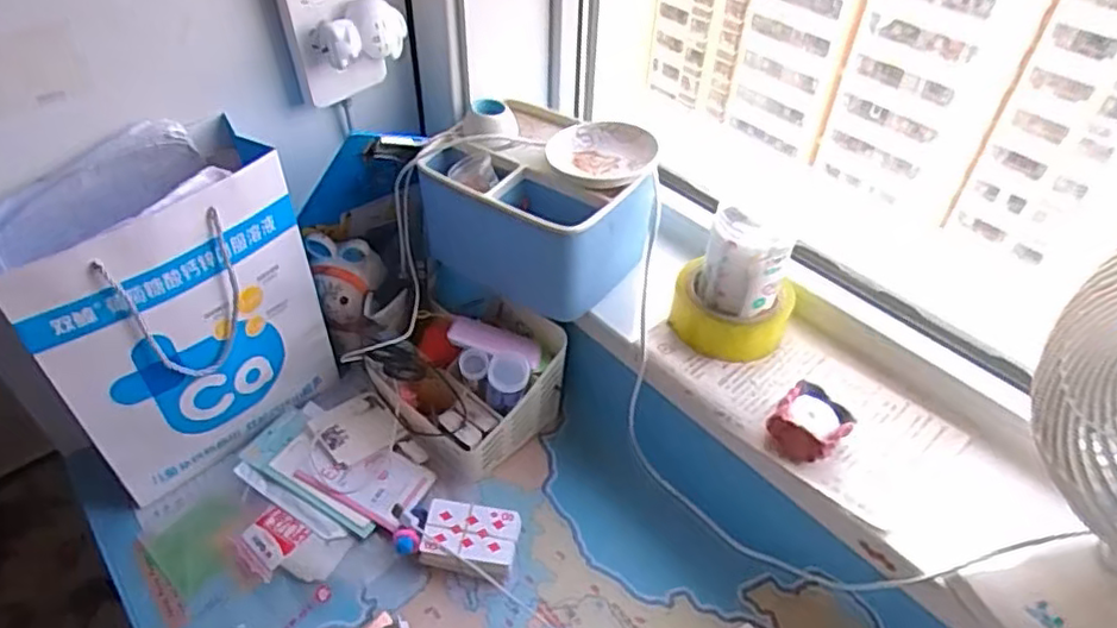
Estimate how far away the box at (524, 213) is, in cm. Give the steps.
Edge pixels: (421, 212), (653, 212)
Physical size ≈ 23.4 cm
Size in the image = 653 - 421 = 232 px
Focal length ≈ 730 px
Depth = focal length · physical size / size in the image = 730 · 23.4 / 232 = 73.6 cm
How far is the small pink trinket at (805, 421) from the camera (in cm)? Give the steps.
Edge pixels: (831, 398), (778, 454)
Physical size ≈ 6.3 cm
Size in the image = √((831 - 778)² + (454 - 398)²) = 77 px
Depth = focal length · physical size / size in the image = 730 · 6.3 / 77 = 59.7 cm
